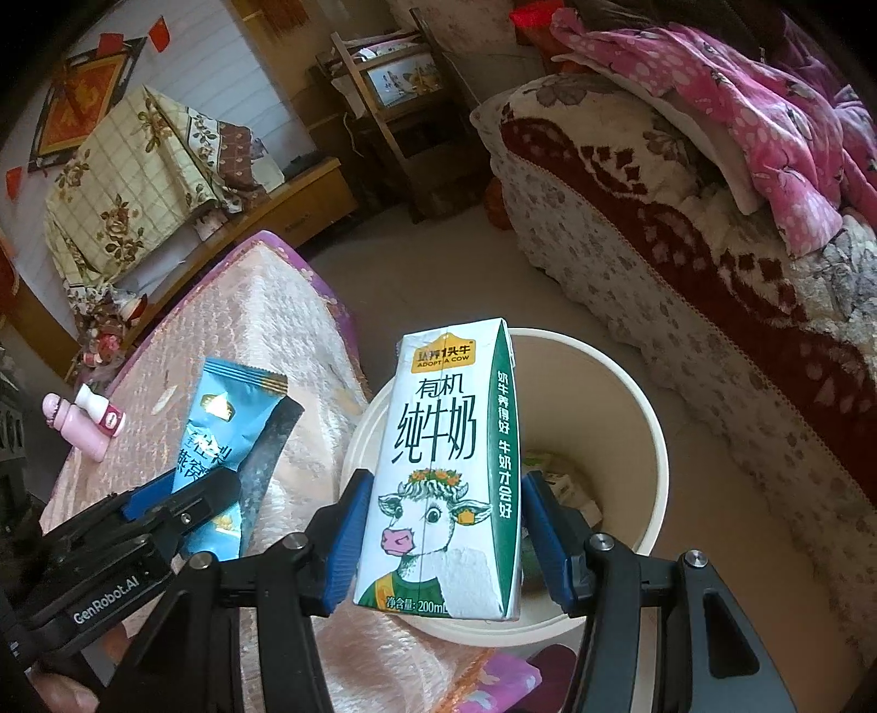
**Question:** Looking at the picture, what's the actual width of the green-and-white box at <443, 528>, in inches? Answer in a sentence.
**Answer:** For the green-and-white box at <443, 528>, the width is 1.8 in.

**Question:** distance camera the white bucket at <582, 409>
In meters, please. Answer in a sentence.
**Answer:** The camera is separated from the white bucket at <582, 409> by 0.308 m.

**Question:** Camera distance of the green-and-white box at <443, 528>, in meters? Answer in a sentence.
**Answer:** Measured from the camera, the green-and-white box at <443, 528> is 0.091 m away.

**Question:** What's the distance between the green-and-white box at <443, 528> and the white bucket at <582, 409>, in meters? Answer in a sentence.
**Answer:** The green-and-white box at <443, 528> and the white bucket at <582, 409> are 0.256 m apart.

